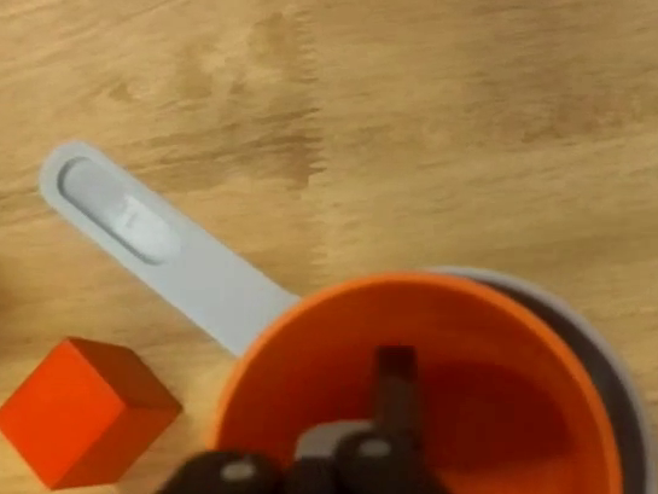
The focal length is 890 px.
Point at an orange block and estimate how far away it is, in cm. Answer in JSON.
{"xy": [86, 413], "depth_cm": 23.5}
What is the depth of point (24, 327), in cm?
28.2
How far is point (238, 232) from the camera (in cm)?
27.1
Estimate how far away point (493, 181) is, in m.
0.255
